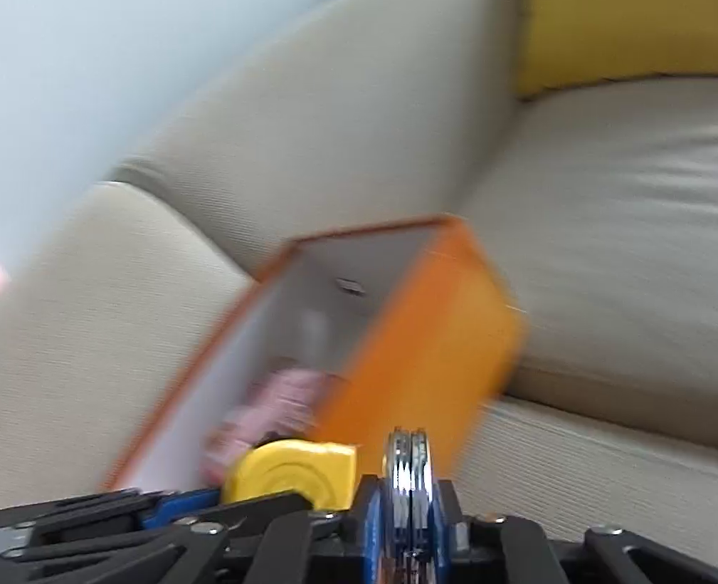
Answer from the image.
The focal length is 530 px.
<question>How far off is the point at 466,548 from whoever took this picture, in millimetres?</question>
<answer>87 mm</answer>
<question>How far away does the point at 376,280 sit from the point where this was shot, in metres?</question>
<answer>0.429 m</answer>
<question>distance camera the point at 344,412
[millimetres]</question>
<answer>272 mm</answer>
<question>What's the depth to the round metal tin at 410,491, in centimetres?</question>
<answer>11.3 cm</answer>
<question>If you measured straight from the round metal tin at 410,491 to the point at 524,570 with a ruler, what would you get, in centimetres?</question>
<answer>4.7 cm</answer>
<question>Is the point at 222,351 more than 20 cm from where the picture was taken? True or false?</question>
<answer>True</answer>
